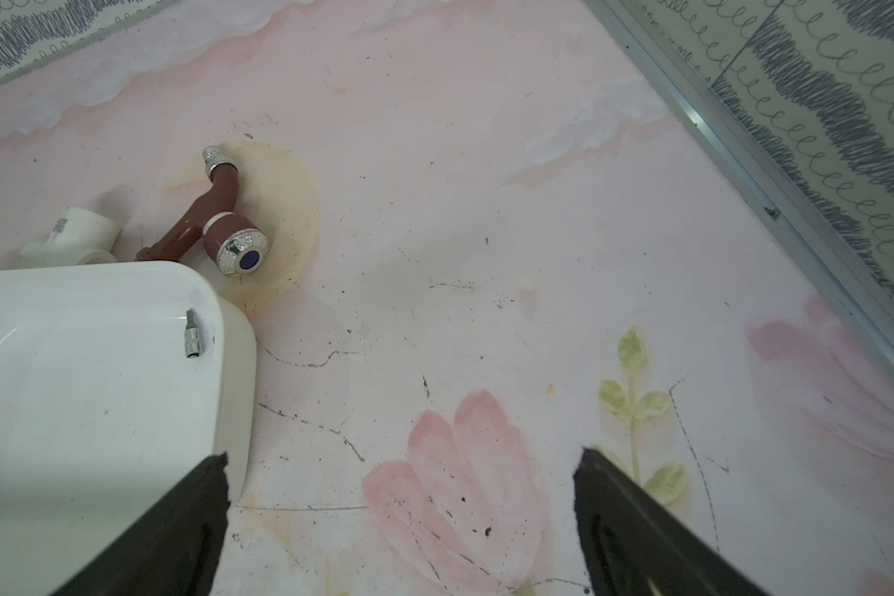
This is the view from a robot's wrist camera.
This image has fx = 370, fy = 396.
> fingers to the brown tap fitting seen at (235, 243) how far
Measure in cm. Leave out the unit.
20.2
